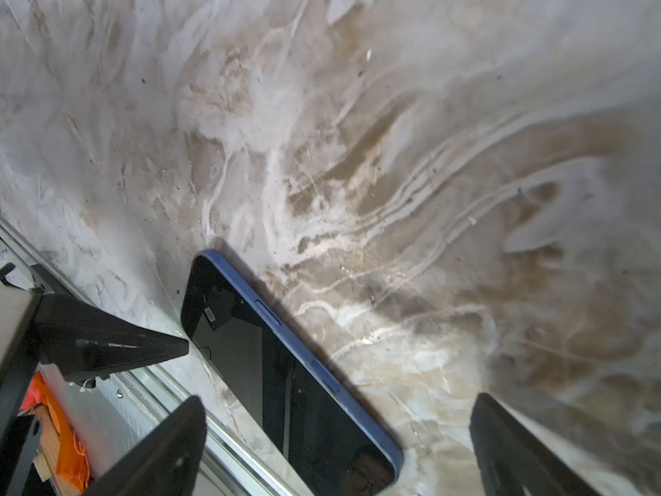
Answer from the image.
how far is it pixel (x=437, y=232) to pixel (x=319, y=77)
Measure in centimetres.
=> 6.9 centimetres
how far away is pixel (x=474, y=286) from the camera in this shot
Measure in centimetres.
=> 9.6 centimetres
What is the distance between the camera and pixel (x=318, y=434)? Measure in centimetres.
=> 14.9 centimetres
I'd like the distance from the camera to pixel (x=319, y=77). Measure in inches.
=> 4.3 inches
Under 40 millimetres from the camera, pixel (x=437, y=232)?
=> no
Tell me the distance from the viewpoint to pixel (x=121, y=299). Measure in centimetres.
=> 27.9 centimetres
